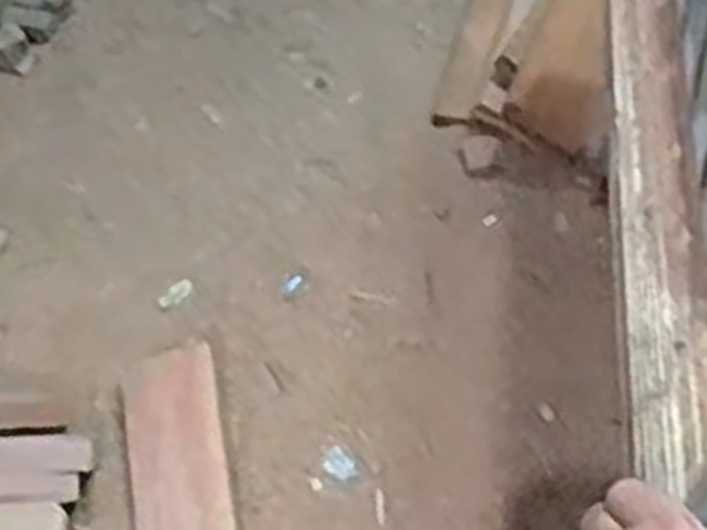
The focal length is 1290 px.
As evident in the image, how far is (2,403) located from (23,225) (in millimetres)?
338

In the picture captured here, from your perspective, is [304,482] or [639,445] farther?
[304,482]

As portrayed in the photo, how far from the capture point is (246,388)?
155.1 centimetres

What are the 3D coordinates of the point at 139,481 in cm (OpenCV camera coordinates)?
(-24.1, 24.5, 147.3)

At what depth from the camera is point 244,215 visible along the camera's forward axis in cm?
173.8

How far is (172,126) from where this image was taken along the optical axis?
1.877m

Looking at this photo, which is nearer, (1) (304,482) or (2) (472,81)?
(1) (304,482)

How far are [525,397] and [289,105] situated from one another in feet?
1.986

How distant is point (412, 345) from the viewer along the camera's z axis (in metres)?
1.546

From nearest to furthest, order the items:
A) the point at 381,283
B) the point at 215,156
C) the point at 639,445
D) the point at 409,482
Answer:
1. the point at 639,445
2. the point at 409,482
3. the point at 381,283
4. the point at 215,156

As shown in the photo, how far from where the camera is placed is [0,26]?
200.2cm

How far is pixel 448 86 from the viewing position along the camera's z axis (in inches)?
70.74

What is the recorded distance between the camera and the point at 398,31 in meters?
1.895

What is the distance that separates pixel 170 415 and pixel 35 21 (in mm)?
791

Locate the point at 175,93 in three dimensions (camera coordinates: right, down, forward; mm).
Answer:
(-256, -248, 1915)

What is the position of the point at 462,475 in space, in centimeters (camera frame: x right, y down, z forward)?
(12.1, 23.6, 143.0)

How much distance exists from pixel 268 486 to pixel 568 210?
0.507m

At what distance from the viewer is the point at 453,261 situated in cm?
161.2

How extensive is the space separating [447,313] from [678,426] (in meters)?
0.816

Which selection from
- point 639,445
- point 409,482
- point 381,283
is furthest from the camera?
point 381,283

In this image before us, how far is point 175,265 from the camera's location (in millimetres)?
1698

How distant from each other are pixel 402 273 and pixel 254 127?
35.2 cm
